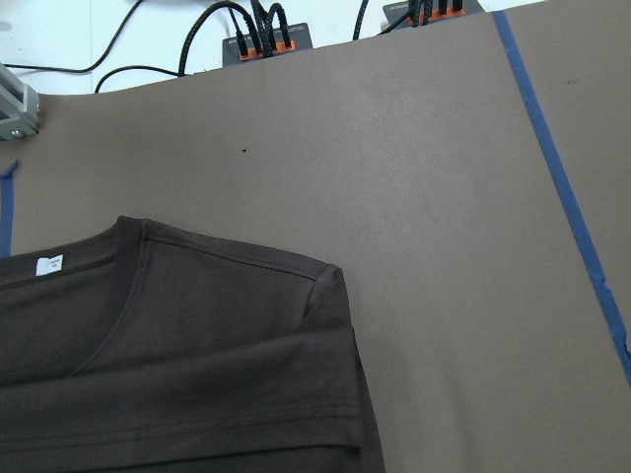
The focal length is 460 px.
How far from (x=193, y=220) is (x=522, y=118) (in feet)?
0.82

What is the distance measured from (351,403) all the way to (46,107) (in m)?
0.33

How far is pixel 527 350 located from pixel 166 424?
23.0 centimetres

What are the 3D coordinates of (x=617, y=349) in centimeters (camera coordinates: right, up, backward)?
(18.3, -7.0, -27.7)

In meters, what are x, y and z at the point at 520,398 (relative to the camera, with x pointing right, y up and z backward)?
(0.122, -0.098, -0.273)

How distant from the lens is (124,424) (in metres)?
0.29

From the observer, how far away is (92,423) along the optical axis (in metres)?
0.29

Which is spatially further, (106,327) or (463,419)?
(106,327)

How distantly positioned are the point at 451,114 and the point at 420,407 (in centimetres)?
20.8

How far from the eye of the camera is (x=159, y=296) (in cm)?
31.4

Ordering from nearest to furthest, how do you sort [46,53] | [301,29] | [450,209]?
[450,209] < [301,29] < [46,53]

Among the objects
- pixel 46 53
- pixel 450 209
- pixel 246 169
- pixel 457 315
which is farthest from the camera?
pixel 46 53

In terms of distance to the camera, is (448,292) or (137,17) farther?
(137,17)

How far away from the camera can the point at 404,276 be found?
304mm

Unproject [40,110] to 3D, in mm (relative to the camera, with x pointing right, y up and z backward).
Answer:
(-224, 101, -369)

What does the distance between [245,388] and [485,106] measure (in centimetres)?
26.2

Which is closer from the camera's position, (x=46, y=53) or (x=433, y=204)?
(x=433, y=204)

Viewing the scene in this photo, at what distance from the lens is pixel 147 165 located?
34.9 cm

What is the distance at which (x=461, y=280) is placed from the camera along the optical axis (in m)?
0.30

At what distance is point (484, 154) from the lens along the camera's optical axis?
32.7 centimetres

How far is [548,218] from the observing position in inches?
12.10

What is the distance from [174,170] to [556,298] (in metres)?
0.28

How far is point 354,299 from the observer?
0.991ft
